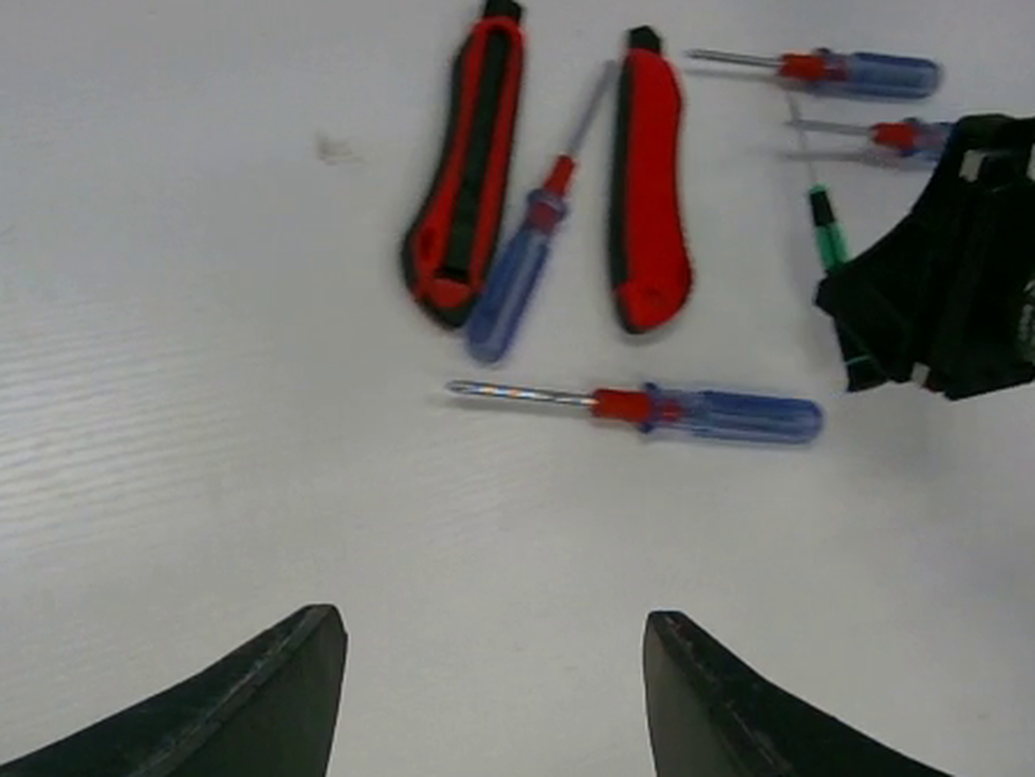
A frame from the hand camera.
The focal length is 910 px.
Query: How wide should I open the fingers to get around the red utility knife seen at (651, 266)? (in inches)
Result: Around 1.2 inches
Query: Any idea how far the screwdriver seen at (715, 416) is from the red utility knife seen at (651, 266)? (in inches)
Result: Around 2.9 inches
Query: Report the depth value at the red utility knife seen at (651, 266). (in inches)
Result: Around 16.0 inches
